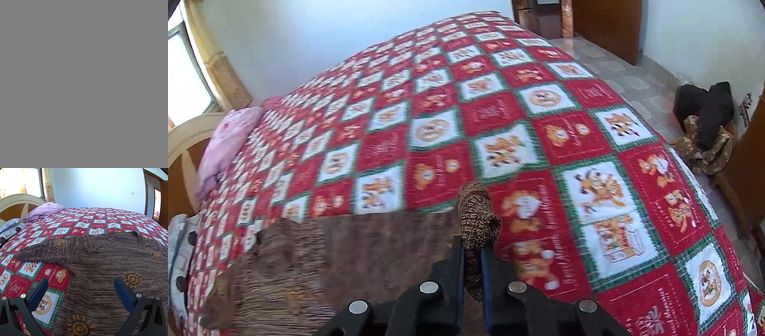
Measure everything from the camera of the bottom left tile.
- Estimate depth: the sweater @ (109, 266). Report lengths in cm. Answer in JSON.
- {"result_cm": 18}
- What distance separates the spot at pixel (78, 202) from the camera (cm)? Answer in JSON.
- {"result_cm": 173}
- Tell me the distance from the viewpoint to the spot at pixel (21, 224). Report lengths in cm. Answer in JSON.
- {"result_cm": 63}
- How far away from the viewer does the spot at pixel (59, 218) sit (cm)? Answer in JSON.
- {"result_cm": 65}
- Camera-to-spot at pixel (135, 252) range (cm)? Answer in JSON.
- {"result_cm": 21}
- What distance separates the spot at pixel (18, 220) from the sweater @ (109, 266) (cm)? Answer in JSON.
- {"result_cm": 88}
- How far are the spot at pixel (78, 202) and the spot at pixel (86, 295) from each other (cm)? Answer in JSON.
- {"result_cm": 209}
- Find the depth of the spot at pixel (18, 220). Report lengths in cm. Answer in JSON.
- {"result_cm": 54}
